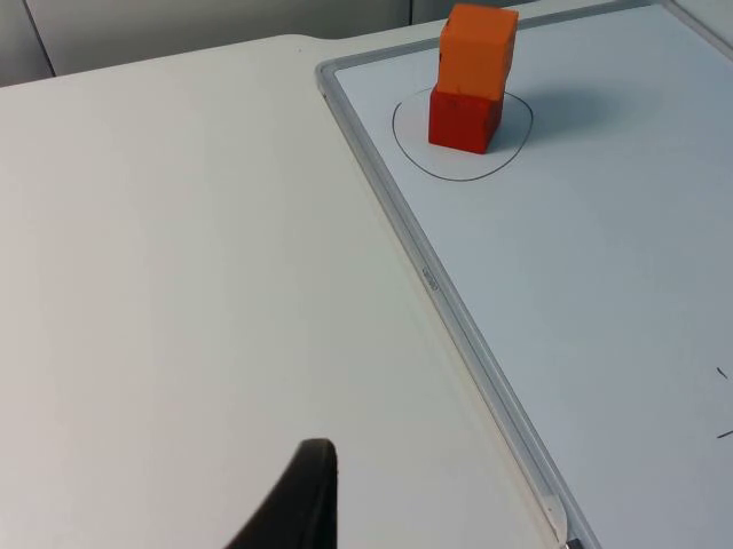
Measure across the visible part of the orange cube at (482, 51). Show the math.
Real span: about 5.5 cm
Edge pixels: (440, 46), (511, 56)
Span in the image = sqrt((511 - 440)^2 + (56 - 46)^2) = 72 px
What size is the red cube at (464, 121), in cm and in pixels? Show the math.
Real span: about 5.6 cm
Edge pixels: (429, 116), (496, 127)
Span in the image = sqrt((496 - 429)^2 + (127 - 116)^2) = 68 px
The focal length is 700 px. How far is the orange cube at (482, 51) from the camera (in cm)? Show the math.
Distance from the camera = focal length * real span / span in the image = 700 * 5.5 / 72 = 53.5 cm
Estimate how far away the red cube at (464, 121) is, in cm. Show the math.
Distance from the camera = focal length * real span / span in the image = 700 * 5.6 / 68 = 57.6 cm
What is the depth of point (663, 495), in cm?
40.0
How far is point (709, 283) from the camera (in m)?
0.50
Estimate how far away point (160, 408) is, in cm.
44.9
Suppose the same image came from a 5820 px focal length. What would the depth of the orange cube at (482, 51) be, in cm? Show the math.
Distance from the camera = focal length * real span / span in the image = 5820 * 5.5 / 72 = 444.6 cm
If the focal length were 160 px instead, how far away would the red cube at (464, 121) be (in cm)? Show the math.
Distance from the camera = focal length * real span / span in the image = 160 * 5.6 / 68 = 13.2 cm
